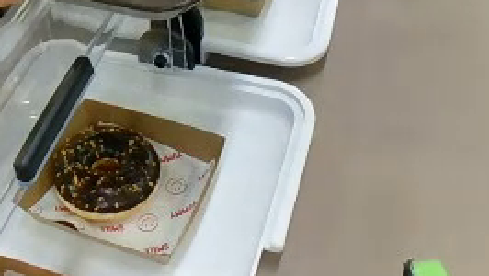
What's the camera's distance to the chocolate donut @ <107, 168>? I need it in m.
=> ~0.564 metres.
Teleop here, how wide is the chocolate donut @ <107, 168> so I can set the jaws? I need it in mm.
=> ~91 millimetres.
